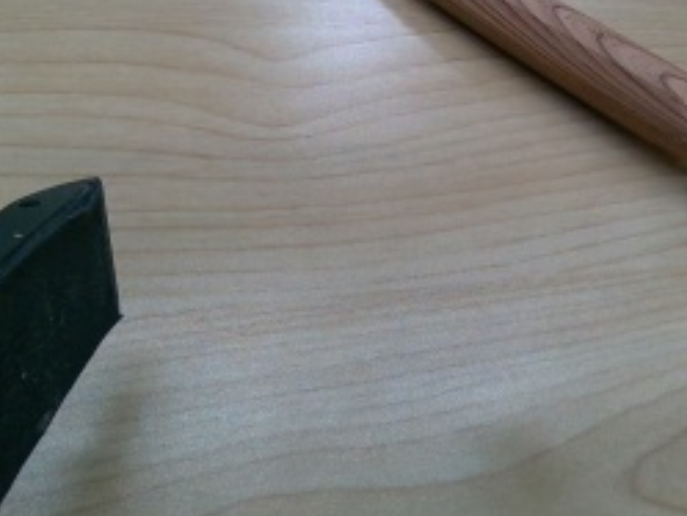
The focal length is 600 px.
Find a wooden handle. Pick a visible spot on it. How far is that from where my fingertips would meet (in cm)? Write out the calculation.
Where the fingertips would meet: pixel (401, 201), depth ≈ 11.2 cm
Wooden handle: pixel (641, 92), depth ≈ 15.5 cm
Ahead = object depth - fingertip depth = 15.5 - 11.2 = 4.3 cm
Right of the fingertips ≈ 6.7 cm
Down from the fingertips ≈ -2.8 cm
Distance = √(ahead² + right² + down²) = √(4.3² + 6.7² + (-2.8)²) = 8.4 cm
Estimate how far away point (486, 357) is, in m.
0.122
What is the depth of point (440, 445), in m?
0.110
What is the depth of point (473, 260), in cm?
13.6
